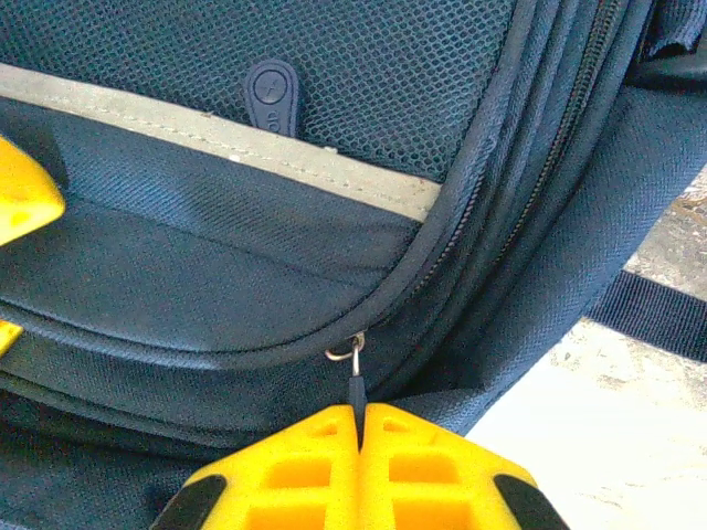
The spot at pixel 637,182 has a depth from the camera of 11.6 centimeters.
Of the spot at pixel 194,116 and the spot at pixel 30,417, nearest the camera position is the spot at pixel 194,116.
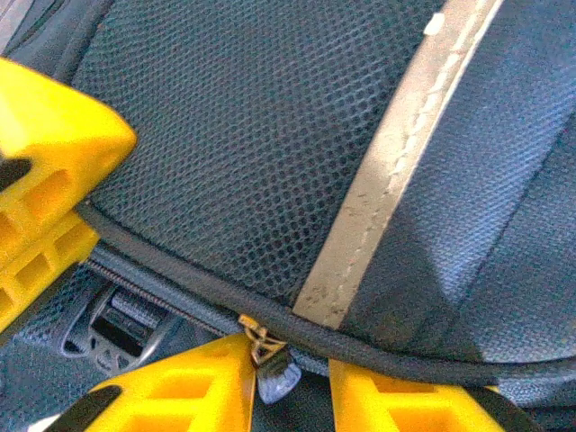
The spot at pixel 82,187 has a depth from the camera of 7.7 centimeters.
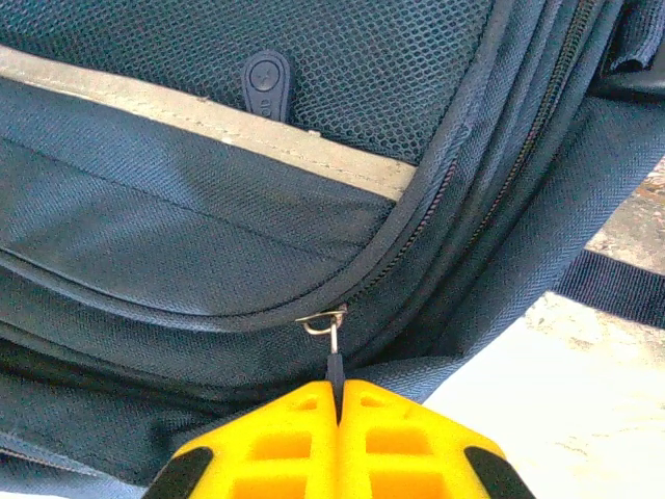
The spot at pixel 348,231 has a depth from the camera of 11.6 centimeters.
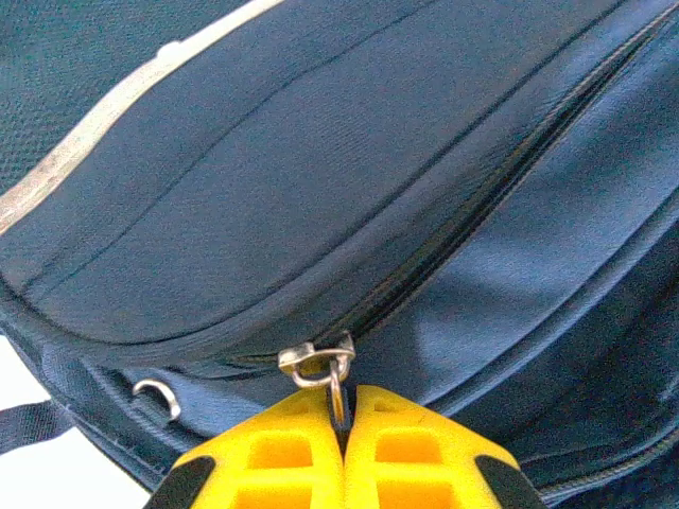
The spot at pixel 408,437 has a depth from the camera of 7.2 centimeters.
